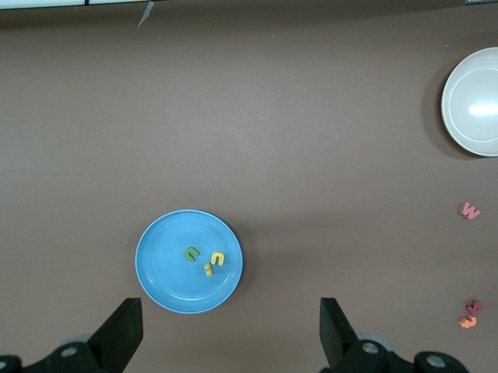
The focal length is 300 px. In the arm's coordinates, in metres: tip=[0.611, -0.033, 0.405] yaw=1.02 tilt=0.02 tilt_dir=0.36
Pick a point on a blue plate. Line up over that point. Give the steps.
Blue plate: pixel (177, 283)
Going straight down, the gripper lands at: (243, 201)
Gap right in the picture ~ -0.130 m
Gap up in the picture ~ -0.153 m
Picture right, in the arm's axes = (cos(yaw), sin(yaw)) = (cos(1.02), sin(1.02)) = (0.523, 0.852)
Picture up, in the arm's axes = (-sin(yaw), cos(yaw)) = (-0.852, 0.523)
Move = gap right * picture right + gap up * picture up = -0.130 * (0.523, 0.852) + (-0.153) * (-0.852, 0.523) = (0.062, -0.191) m
New position = tip + move = (0.611, -0.033) + (0.062, -0.191) = (0.673, -0.224) m
Distance to move = sqrt(0.062**2 + (-0.191)**2) = 0.201 m
Lined up to begin with (within 0.02 m)? 0.201 >= 0.02, so no
